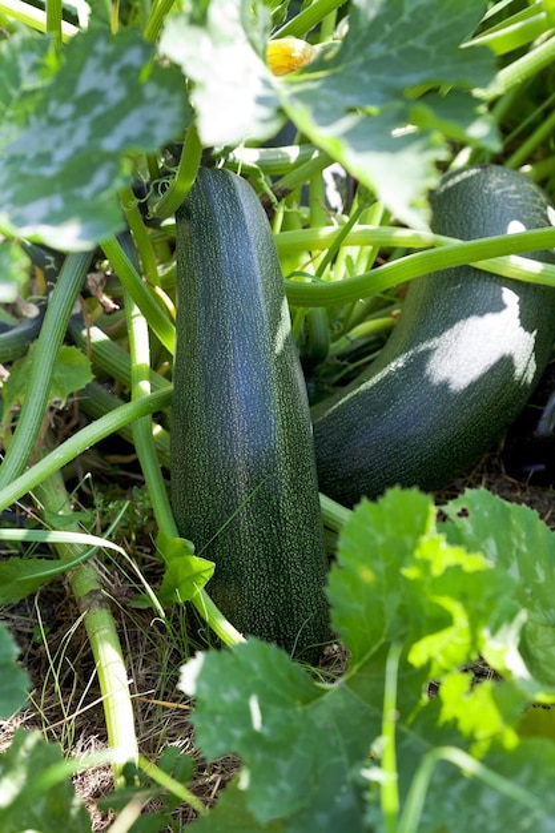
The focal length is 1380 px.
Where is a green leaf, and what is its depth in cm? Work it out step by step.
Position in the image: (284, 735)
Edge pixels: (206, 655), (361, 831)
Span in the image = √((361 − 206)² + (831 − 655)²) = 235 px
Actual span ≈ 11.3 cm
Distance = focal length × actual span ÷ span in the image = 1380 × 11.3 ÷ 235 = 66.4 cm
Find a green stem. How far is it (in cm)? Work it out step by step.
Position in the image: (155, 465)
Edge pixels: (125, 300), (226, 643)
Span in the image = √((226 − 125)² + (643 − 300)²) = 358 px
Actual span ≈ 24.3 cm
Distance = focal length × actual span ÷ span in the image = 1380 × 24.3 ÷ 358 = 93.7 cm
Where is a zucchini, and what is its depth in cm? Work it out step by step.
Position in the image: (242, 421)
Edge pixels: (210, 169), (278, 644)
Span in the image = √((278 − 210)² + (644 − 169)²) = 480 px
Actual span ≈ 31.1 cm
Distance = focal length × actual span ÷ span in the image = 1380 × 31.1 ÷ 480 = 89.4 cm
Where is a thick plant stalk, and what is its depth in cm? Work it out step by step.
Position in the image: (96, 631)
Edge pixels: (51, 474), (133, 761)
Span in the image = √((133 − 51)² + (761 − 474)²) = 298 px
Actual span ≈ 18.9 cm
Distance = focal length × actual span ÷ span in the image = 1380 × 18.9 ÷ 298 = 87.5 cm
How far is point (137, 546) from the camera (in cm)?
99.0
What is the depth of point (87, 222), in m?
0.638
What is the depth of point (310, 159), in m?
1.022
